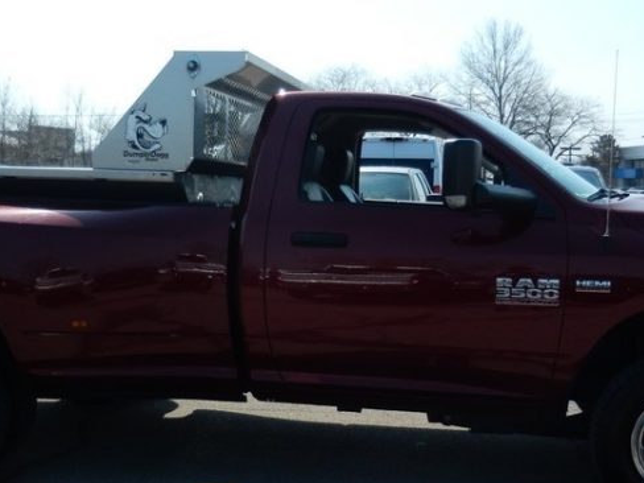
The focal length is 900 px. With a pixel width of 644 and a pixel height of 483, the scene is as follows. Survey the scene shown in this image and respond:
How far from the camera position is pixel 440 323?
4.29 m

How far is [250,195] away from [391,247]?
0.77 metres

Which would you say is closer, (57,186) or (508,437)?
(57,186)

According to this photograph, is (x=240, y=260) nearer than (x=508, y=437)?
Yes

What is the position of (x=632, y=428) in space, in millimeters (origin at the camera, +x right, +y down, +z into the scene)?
(1446, 869, 4148)

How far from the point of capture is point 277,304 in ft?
14.5

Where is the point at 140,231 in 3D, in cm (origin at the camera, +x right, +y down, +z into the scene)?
(-91, -5, 453)

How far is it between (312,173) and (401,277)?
78cm

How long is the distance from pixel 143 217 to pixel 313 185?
0.88 metres

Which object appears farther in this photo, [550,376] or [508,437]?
[508,437]

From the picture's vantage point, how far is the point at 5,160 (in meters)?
14.2

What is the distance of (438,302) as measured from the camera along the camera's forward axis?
4.28 m

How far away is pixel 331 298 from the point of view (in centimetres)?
438

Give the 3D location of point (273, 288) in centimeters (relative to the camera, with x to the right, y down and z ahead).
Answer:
(-24, 23, 441)

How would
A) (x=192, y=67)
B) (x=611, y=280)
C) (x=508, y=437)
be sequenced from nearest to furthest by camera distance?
(x=611, y=280)
(x=192, y=67)
(x=508, y=437)

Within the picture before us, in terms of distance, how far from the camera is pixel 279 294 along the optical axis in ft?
14.5

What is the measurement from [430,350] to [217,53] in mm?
1969

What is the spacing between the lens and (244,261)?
175 inches

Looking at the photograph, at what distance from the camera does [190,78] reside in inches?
191

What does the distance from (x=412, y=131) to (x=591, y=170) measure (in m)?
10.6

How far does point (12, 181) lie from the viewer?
480 centimetres

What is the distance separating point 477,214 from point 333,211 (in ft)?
2.30

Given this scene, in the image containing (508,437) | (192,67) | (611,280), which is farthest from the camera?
(508,437)
